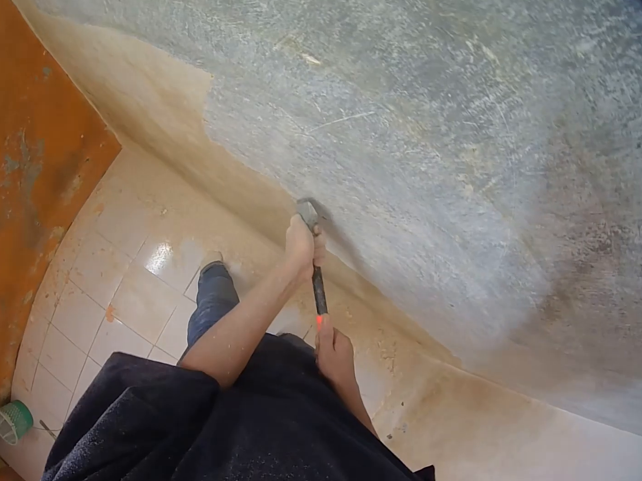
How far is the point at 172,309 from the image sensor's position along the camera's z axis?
120.9 centimetres

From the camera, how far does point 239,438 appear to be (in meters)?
0.181

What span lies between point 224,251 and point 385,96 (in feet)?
3.981

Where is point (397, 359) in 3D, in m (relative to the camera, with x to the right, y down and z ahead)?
(0.470, 0.698, 1.527)

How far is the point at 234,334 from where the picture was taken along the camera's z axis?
1.149ft

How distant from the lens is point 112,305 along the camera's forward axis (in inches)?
44.17

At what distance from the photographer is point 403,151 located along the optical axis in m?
0.232

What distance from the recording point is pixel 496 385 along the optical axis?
0.949 metres

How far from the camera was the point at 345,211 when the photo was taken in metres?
0.444

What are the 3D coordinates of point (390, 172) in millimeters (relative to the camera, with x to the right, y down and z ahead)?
(71, -69, 274)

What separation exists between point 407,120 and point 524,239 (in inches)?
5.88

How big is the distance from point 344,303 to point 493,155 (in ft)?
4.378

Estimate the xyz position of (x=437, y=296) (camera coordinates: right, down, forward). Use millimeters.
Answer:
(234, 106, 517)

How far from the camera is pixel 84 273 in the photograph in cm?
108.9

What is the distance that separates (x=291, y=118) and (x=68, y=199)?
141.1 centimetres

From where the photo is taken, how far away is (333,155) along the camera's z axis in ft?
1.029

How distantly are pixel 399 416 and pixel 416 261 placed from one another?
4.274 ft

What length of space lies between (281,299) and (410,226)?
21.7cm
